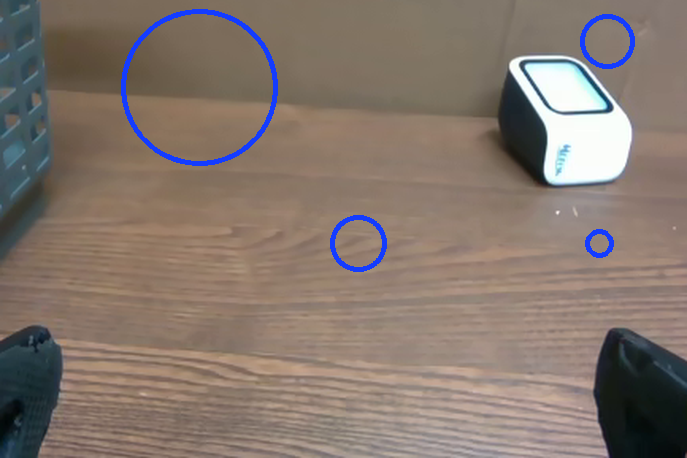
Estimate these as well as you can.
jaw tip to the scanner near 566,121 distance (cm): 43.6
